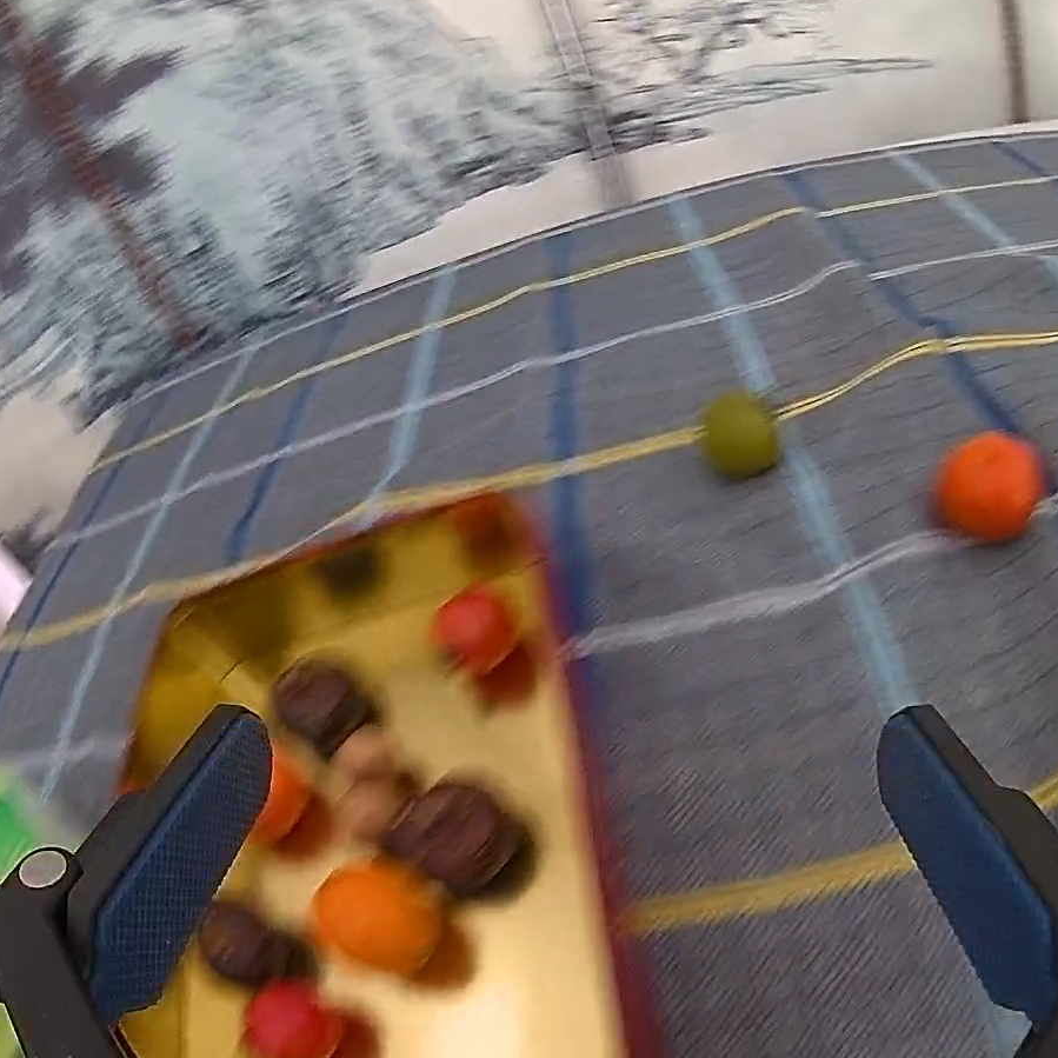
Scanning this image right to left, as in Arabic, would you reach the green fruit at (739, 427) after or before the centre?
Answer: before
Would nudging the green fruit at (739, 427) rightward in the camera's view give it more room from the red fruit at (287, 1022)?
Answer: yes
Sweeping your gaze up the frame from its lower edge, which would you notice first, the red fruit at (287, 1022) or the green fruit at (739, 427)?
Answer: the red fruit
